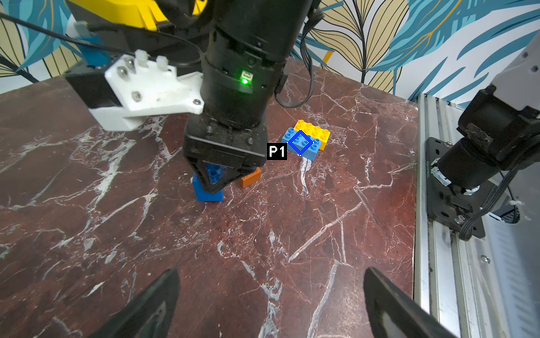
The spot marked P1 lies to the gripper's right.
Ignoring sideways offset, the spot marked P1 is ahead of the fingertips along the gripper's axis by two hundred forty-seven millimetres.
